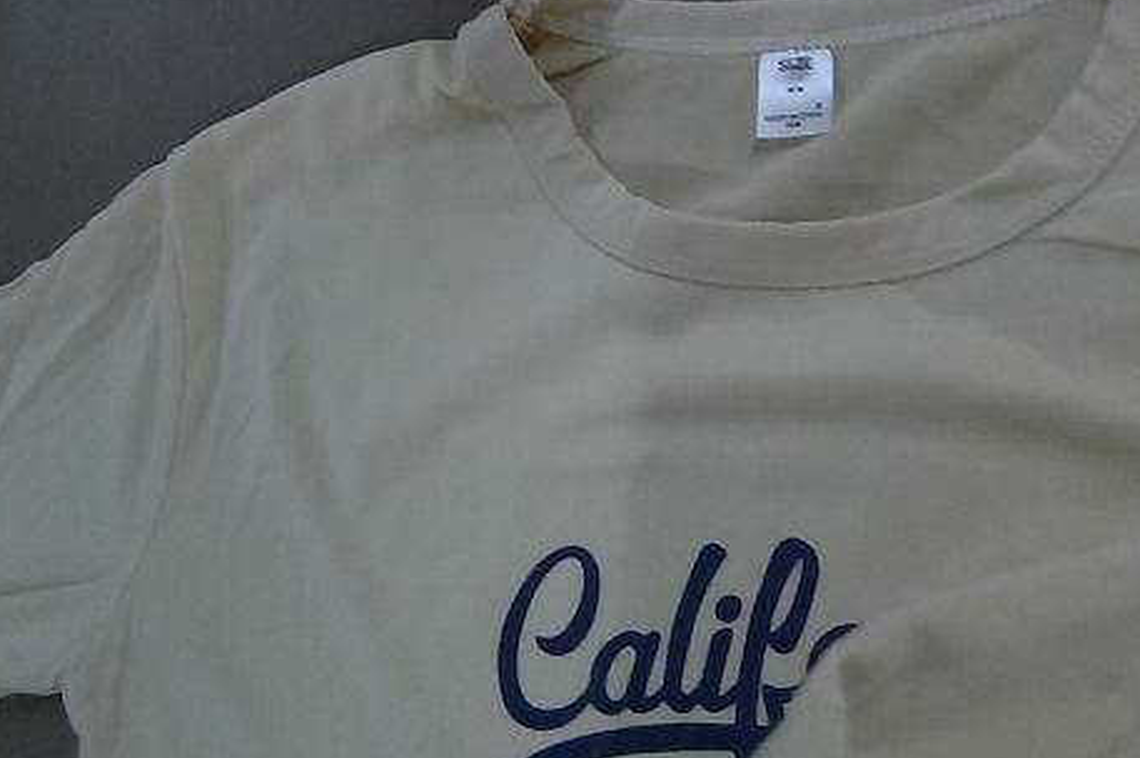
the neck label seen at [797, 88] width (real) (cm): 2.2
